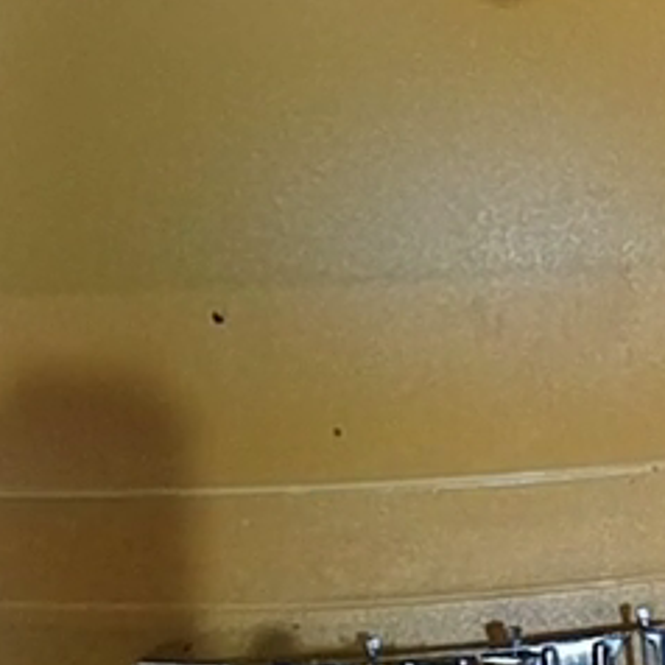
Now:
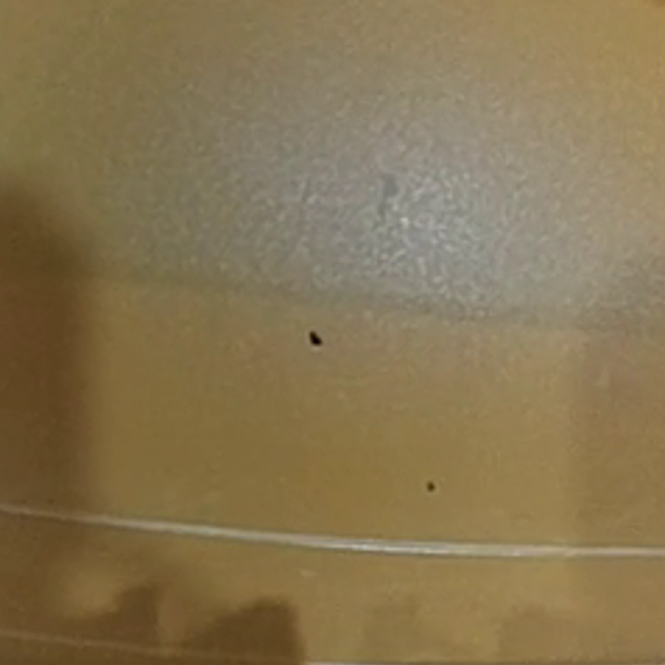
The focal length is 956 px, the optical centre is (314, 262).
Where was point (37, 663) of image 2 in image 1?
[29, 625]
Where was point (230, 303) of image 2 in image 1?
[150, 300]
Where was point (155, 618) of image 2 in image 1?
[118, 578]
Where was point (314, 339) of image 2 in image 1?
[217, 318]
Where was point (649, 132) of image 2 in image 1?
[494, 105]
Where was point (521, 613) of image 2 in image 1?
[444, 541]
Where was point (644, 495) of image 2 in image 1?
[543, 422]
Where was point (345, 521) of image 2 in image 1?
[270, 471]
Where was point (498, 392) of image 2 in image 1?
[389, 344]
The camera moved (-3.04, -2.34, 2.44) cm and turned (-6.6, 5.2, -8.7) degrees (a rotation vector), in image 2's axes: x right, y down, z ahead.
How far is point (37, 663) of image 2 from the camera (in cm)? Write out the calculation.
Same point in image 1: (29, 625)
Lens distortion: too large to triangulate
Depth by eye: about 13.0 cm
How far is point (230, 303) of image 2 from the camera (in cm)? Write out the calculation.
Same point in image 1: (150, 300)
Lens distortion: small
Without the rotation = (150, 300) rotated by (6.6, -5.2, 8.7) degrees = (63, 157)
Disparity in x = 63 - 230 = -167 px
Pixels from centre = 63 - 314 = -251 px
Depth = (focal length * move right - pixels from centre * move ahead) / disparity = (956 * (-3.04) - (-251) * 2.44) / (-167) = (-2906.24 - (-612.44)) / (-167) = -2293.8 / (-167) = 13.7 cm
